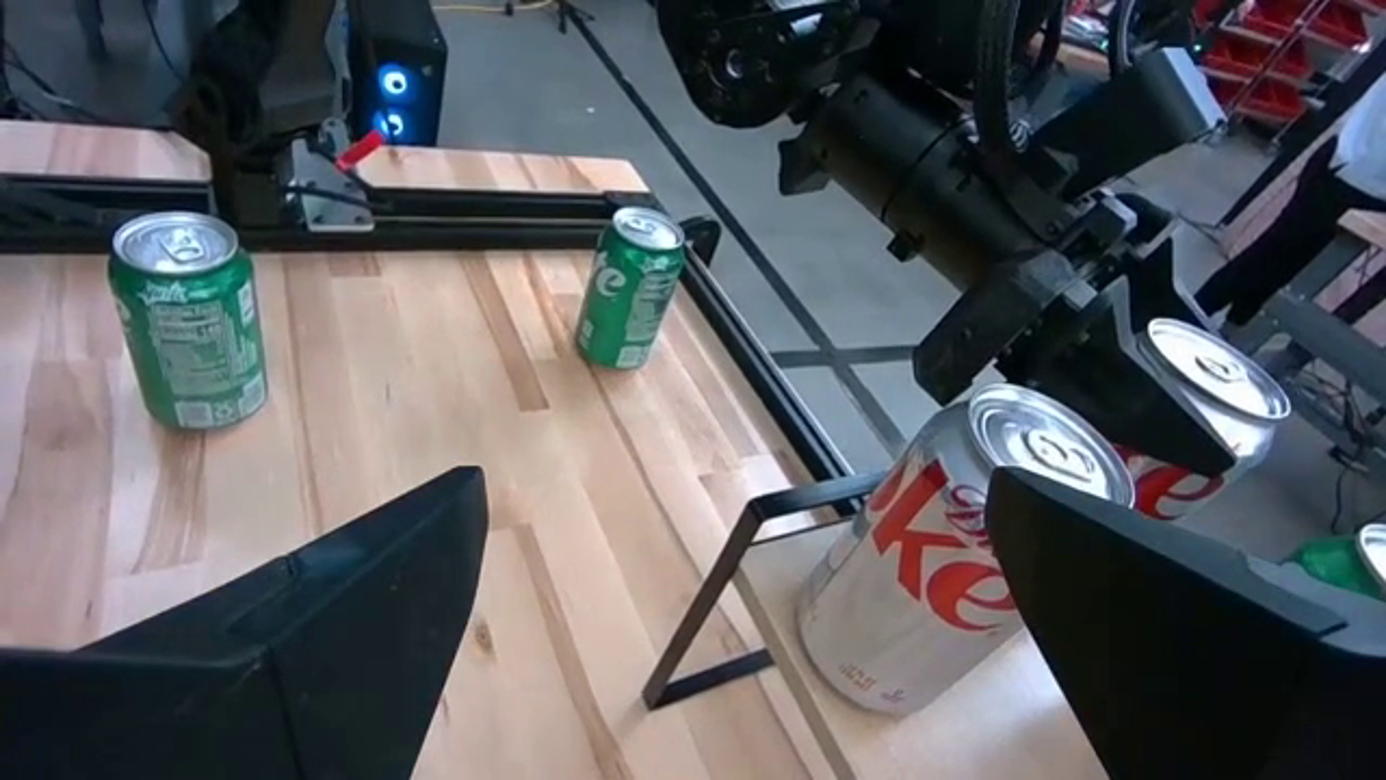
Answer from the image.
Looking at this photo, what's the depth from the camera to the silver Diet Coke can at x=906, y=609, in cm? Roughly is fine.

23

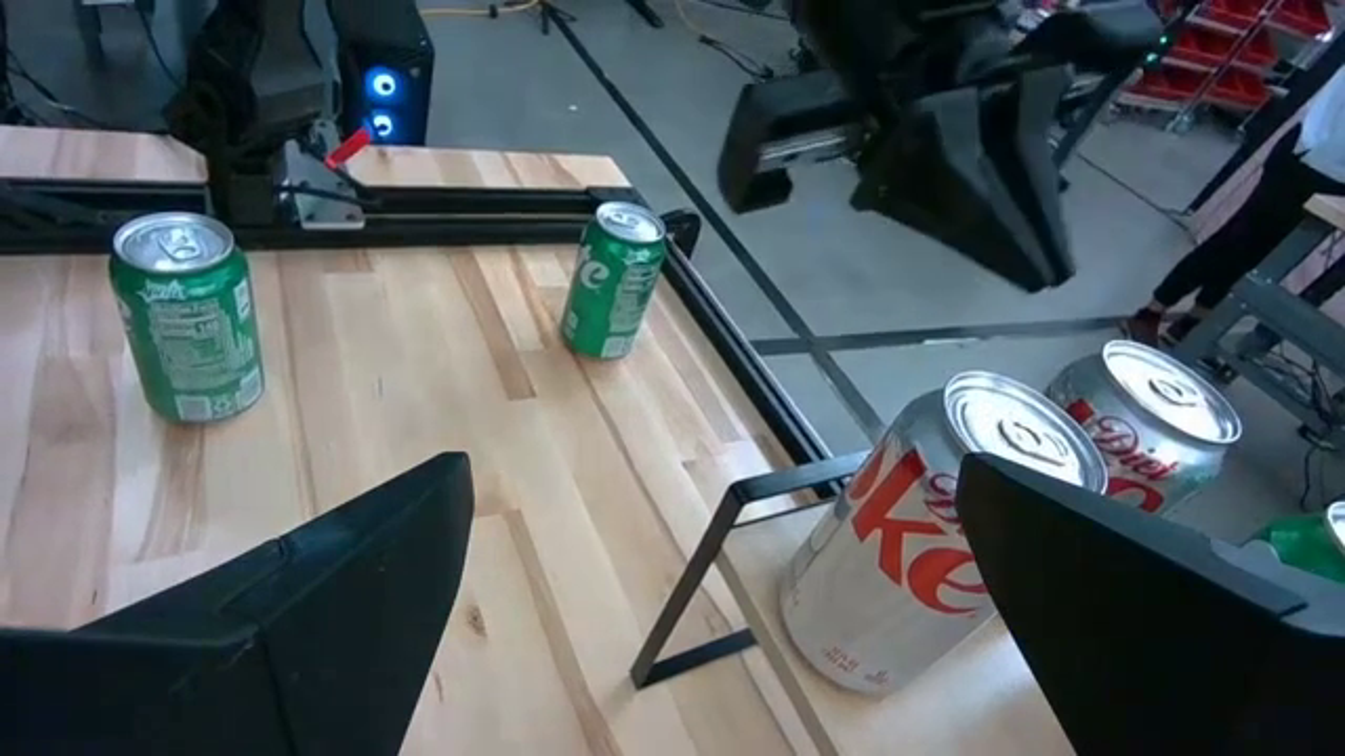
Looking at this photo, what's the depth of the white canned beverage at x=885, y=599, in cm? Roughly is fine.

23

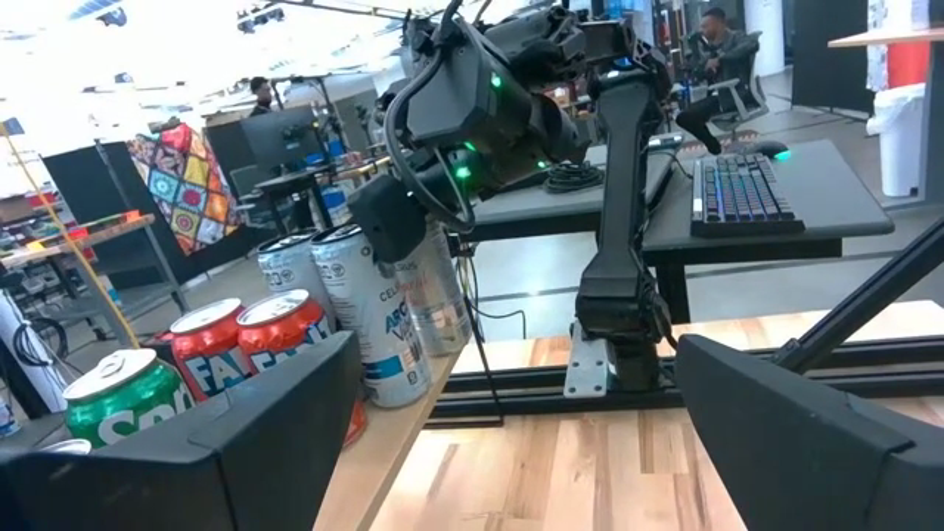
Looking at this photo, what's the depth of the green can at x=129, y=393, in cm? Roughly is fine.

30

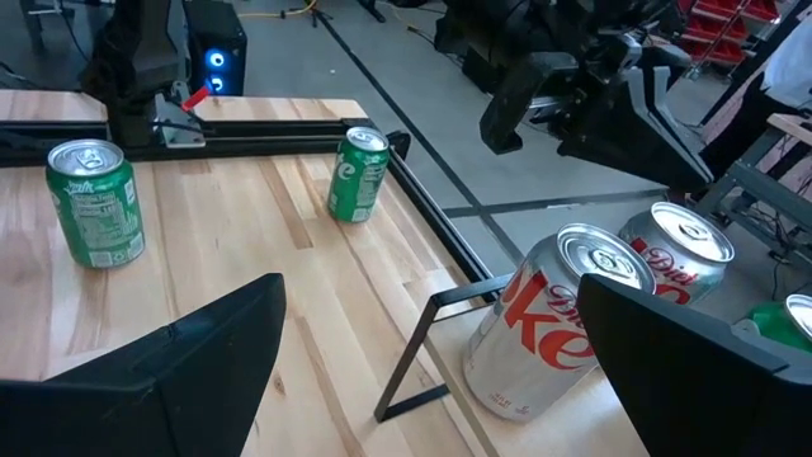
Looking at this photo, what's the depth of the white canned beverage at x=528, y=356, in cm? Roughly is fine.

22

